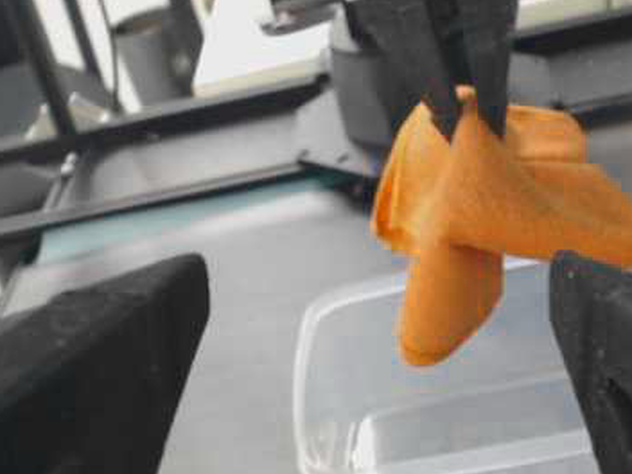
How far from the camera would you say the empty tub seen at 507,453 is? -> approximately 452 mm
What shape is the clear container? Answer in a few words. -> Rectangular with rounded corners
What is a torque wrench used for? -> A torque wrench is used to tighten nuts and bolts to a set torque.
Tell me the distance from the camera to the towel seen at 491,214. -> approximately 391 mm
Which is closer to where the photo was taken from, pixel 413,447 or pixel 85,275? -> pixel 413,447
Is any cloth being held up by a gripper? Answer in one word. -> Yes
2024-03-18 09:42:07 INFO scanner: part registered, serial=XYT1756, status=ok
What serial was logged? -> The logged serial was XYT1756.
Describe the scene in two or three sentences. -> A dark robot gripper holds a bunched orange cloth above a clear plastic container on a grey surface. Two dark gripper fingers frame the near edges of the view. Behind them are dark rails and a blurry, bright background.
